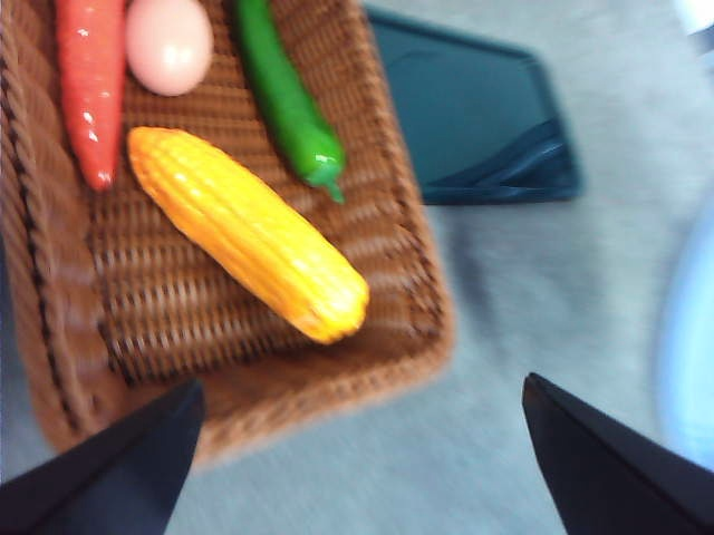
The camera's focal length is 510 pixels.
how much to move the arm left or right and up or down so it lines up with the pinkish egg located at [170, 36] 0.098 m to the left, 0.091 m up
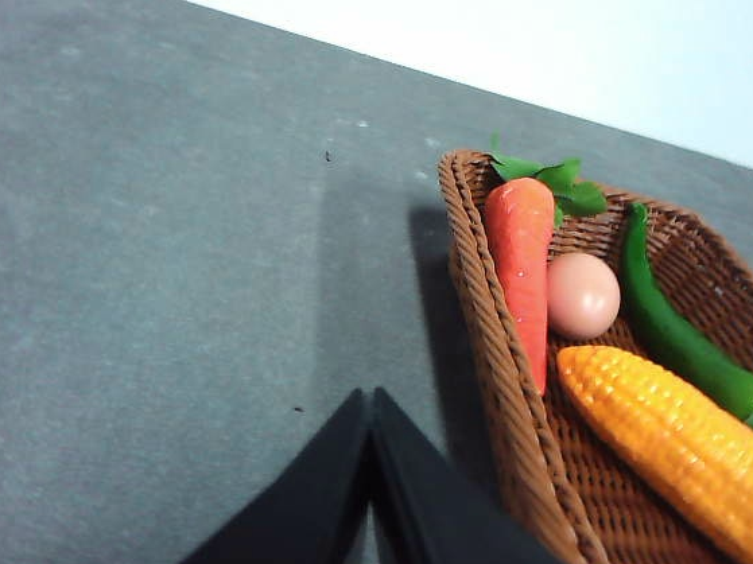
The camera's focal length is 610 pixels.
how much to move the arm left or right and up or down so it lines up with the yellow corn located at [724, 473] 0.137 m to the right, 0.091 m down
